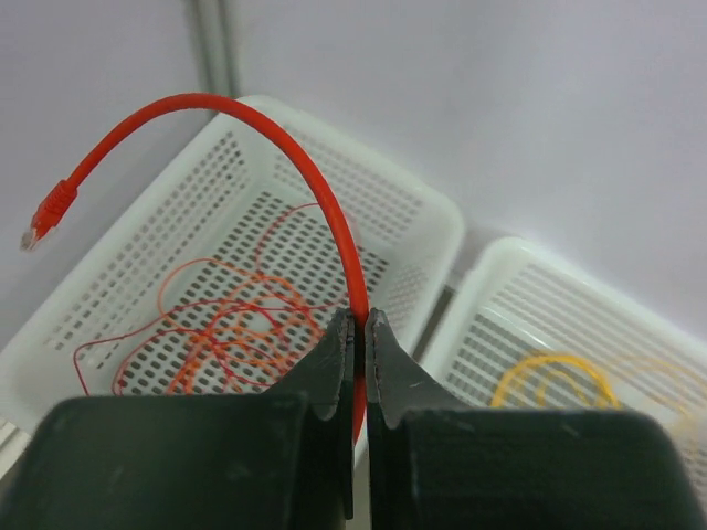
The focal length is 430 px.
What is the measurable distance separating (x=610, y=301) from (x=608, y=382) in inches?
4.98

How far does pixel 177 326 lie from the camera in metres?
0.432

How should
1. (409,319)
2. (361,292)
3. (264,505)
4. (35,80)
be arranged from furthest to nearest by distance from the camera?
(409,319), (35,80), (361,292), (264,505)

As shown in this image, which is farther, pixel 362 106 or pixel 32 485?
pixel 362 106

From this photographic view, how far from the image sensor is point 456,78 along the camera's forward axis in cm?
32.2

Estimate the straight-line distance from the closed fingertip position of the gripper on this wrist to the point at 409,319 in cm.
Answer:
23.4

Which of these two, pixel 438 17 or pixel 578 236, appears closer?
pixel 438 17

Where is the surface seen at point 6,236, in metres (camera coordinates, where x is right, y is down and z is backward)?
(-0.274, -0.022, -0.332)

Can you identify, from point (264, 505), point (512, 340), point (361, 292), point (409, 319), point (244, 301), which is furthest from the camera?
point (512, 340)

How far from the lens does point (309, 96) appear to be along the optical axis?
1.377 ft

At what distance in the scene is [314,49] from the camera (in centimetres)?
36.8

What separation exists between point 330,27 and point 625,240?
301 mm

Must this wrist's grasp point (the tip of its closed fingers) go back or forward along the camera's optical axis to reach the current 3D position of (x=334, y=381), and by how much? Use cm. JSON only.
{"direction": "back", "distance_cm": 6.4}

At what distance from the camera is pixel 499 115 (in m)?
0.328

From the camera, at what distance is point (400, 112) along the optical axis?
0.378m

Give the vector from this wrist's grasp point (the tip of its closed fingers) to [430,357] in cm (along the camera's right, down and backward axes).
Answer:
(5.9, 5.8, -21.6)

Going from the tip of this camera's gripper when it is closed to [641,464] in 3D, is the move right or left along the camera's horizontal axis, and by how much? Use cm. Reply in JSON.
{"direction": "right", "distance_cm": 1.9}

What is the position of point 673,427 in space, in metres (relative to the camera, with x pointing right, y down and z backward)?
(0.357, 0.184, -0.485)

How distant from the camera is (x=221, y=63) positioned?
0.416 meters

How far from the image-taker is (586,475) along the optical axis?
0.099ft

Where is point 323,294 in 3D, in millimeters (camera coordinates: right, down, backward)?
(-39, 31, -474)

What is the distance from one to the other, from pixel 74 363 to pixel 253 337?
0.155 metres

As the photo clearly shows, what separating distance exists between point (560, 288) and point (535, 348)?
8.9 centimetres

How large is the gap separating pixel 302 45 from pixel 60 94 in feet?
0.625

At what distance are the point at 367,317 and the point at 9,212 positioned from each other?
330 mm

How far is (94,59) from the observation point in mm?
313

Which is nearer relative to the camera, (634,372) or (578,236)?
(578,236)
